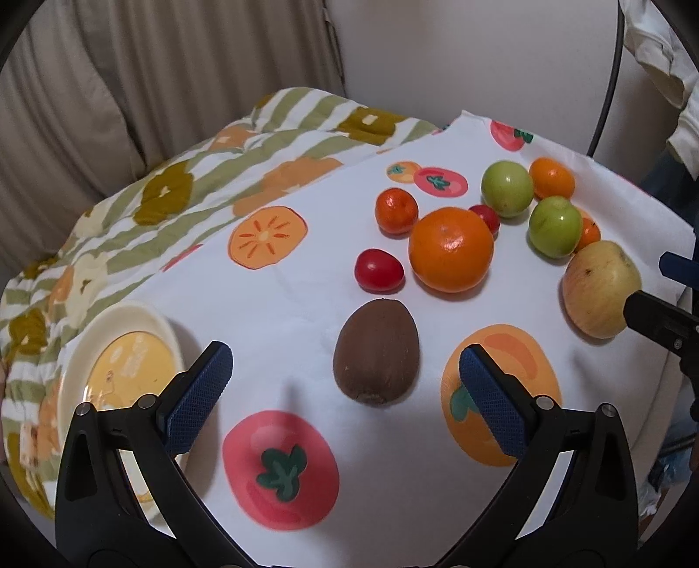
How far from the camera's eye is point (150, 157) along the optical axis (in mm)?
837

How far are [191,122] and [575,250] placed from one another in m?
1.330

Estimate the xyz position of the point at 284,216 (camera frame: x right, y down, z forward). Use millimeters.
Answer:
(-64, -53, 268)

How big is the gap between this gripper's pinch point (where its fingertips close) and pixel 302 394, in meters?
0.060

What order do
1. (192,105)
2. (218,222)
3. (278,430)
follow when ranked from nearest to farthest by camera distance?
(278,430) → (218,222) → (192,105)

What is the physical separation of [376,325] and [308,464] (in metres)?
0.096

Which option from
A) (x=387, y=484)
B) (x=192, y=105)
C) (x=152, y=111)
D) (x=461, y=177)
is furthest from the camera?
(x=192, y=105)

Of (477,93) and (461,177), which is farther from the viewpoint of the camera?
(477,93)

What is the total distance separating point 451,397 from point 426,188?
0.207 m

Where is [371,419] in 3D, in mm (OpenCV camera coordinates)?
(15, 90, 142)

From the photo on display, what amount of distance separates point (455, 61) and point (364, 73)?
0.510m

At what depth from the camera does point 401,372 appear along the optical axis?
13.2 cm

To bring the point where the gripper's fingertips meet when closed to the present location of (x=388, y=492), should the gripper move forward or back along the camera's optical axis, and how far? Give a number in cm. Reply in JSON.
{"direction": "back", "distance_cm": 1.9}

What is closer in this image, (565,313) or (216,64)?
(565,313)

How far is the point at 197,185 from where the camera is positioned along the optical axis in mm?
649

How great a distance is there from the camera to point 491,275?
0.628ft

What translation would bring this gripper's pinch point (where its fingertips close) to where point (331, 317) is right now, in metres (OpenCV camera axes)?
(-0.011, 0.000, 0.059)

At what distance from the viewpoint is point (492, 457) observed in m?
0.112

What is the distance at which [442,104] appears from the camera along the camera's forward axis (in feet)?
2.627

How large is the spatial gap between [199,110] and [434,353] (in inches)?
50.55

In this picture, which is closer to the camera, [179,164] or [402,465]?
[402,465]

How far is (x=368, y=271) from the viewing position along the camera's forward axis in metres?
0.186

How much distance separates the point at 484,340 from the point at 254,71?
1333mm

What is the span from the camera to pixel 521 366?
0.143 metres

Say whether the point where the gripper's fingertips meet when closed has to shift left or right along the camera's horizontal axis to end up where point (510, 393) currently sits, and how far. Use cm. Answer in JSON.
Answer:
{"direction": "right", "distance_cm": 5.4}

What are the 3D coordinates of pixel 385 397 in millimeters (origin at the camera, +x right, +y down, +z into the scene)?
(21, 69, 130)

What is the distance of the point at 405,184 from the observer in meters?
0.275
